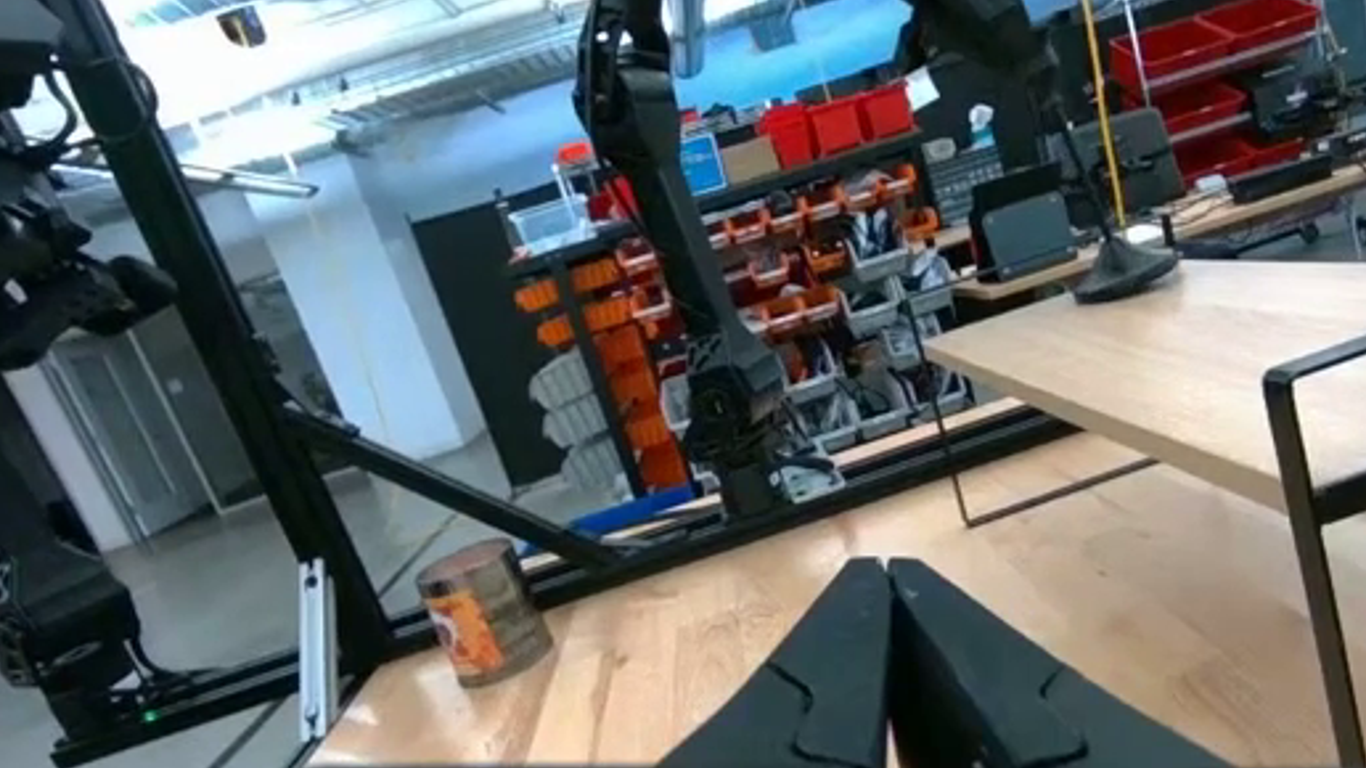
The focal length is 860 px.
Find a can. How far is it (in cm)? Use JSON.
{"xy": [493, 636], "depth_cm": 64.0}
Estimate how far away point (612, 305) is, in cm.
282.2
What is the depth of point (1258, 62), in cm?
394.4
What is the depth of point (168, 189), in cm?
65.0
